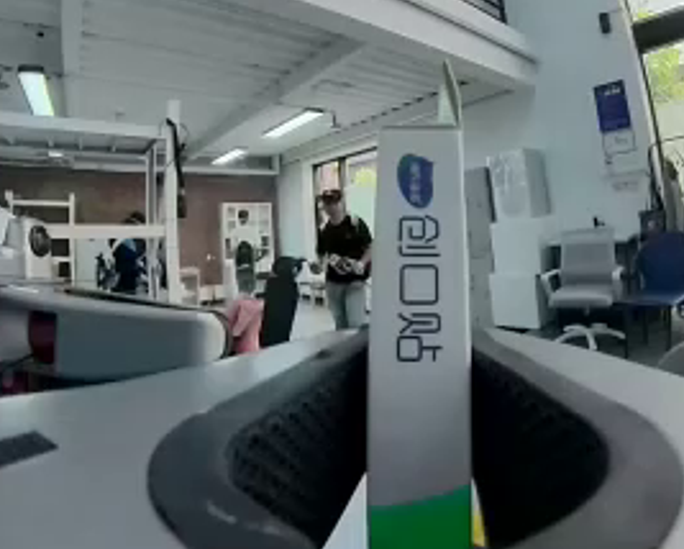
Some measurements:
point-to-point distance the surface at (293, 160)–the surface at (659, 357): 558 cm
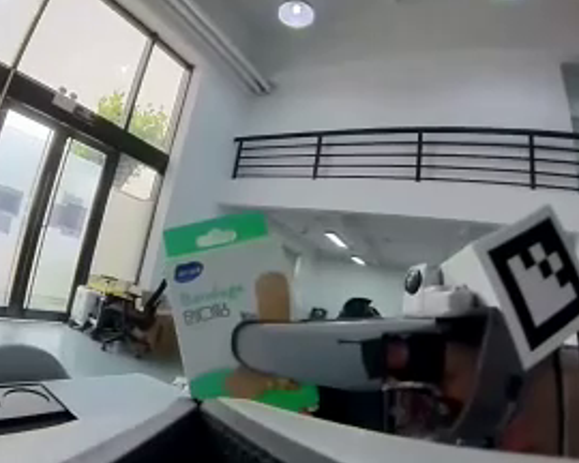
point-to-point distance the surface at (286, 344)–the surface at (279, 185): 534 cm
